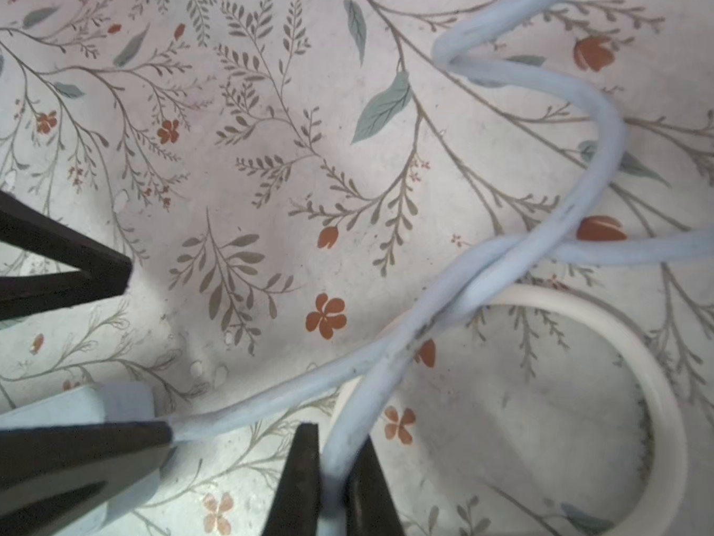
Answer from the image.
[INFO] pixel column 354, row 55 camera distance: 17.3 cm
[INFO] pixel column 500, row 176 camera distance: 14.8 cm
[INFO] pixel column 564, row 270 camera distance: 13.7 cm
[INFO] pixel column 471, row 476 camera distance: 12.8 cm
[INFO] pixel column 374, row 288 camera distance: 14.7 cm
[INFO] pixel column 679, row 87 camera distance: 14.4 cm
